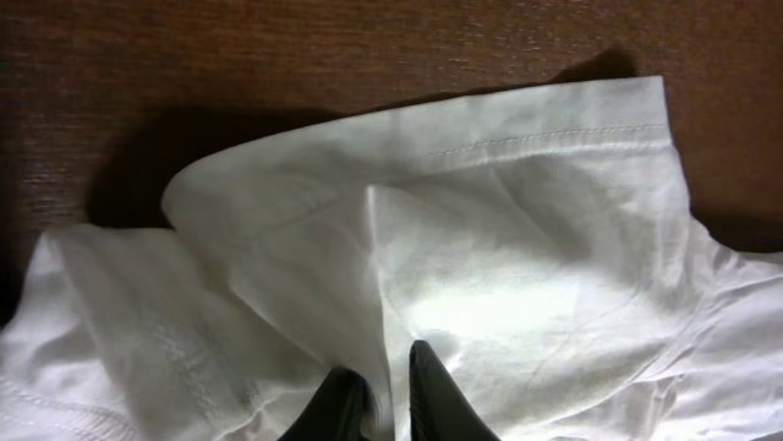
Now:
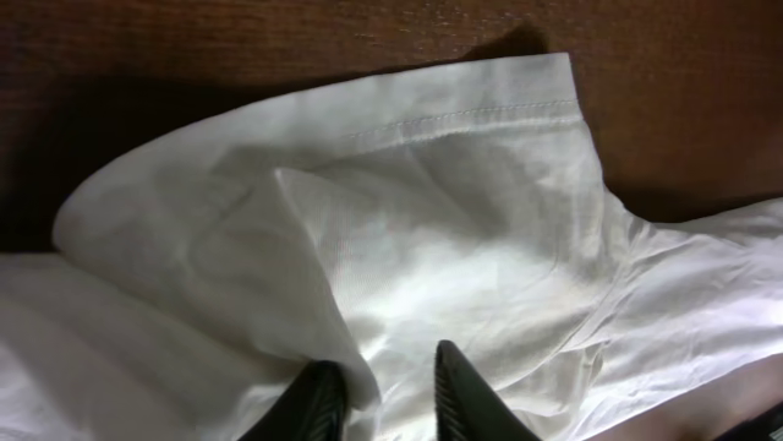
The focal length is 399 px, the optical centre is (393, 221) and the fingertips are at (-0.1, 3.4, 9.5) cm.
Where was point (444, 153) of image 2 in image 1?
[527, 174]
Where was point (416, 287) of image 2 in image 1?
[494, 307]
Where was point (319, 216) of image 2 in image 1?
[410, 230]
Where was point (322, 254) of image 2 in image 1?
[407, 266]
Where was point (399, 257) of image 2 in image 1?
[482, 276]
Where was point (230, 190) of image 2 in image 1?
[321, 194]
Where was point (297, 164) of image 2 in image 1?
[387, 179]
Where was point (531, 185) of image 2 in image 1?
[614, 209]
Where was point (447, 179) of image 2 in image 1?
[528, 200]
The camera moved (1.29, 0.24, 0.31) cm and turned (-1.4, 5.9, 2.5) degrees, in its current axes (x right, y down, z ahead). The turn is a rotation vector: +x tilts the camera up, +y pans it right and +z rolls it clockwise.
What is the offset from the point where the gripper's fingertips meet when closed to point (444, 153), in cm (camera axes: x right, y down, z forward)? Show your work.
In image 1: (527, 174)
Lens distortion: small
Without the rotation = (527, 174) rotated by (1.4, -5.9, -2.5) degrees = (481, 161)
Disparity in x = 481 - 444 = 37 px
Pixels from centre = 481 - 393 = 88 px
Depth = (focal length × move right - pixels from centre × move ahead) / disparity = (399 × 1.29 - 88 × 0.31) / 37 = (514.71 - 27.28) / 37 = 487.43 / 37 = 13.2 cm
Right of the camera = (x - centre x) × depth / focal length = (444 - 393) × 13.2 / 399 = 1.7 cm
Down from the camera = (y - centre y) × depth / focal length = (153 - 221) × 13.2 / 399 = -2.2 cm
Offset = (right, down, depth) - fingertips = (1.7, -2.2, 13.2) - (-0.1, 3.4, 9.5) = (1.8, -5.6, 3.7) cm
If I closed now, would that point be between the fingertips? no
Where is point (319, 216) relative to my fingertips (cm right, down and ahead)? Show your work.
In image 1: (410, 230)
Lens distortion: small
Without the rotation = (410, 230) rotated by (1.4, -5.9, -2.5) degrees = (369, 220)
Disparity in x = 369 - 319 = 50 px
Pixels from centre = 369 - 393 = -24 px
Depth = (focal length × move right - pixels from centre × move ahead) / disparity = (399 × 1.29 - (-24) × 0.31) / 50 = (514.71 - (-7.44)) / 50 = 522.15 / 50 = 10.4 cm
Right of the camera = (x - centre x) × depth / focal length = (319 - 393) × 10.4 / 399 = -1.9 cm
Down from the camera = (y - centre y) × depth / focal length = (216 - 221) × 10.4 / 399 = -0.1 cm
Offset = (right, down, depth) - fingertips = (-1.9, -0.1, 10.4) - (-0.1, 3.4, 9.5) = (-1.8, -3.5, 0.9) cm
If I closed now, would that point be between the fingertips? no
